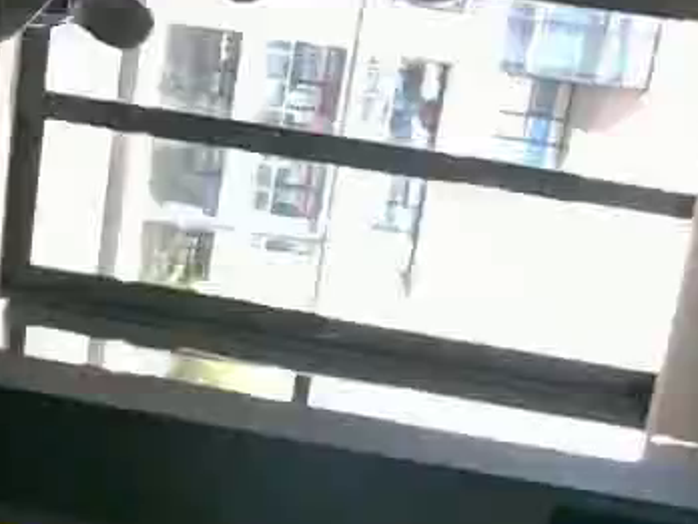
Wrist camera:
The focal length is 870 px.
Between the surface at <454, 131> and the surface at <187, 464>, which is nearer the lens?

The surface at <187, 464>.

Estimate how far from the lens the surface at <87, 520> is. Report lengths in feet.

1.1 feet.

How far off is the surface at <47, 167> from whoever took this picture in feet?

6.9 feet.

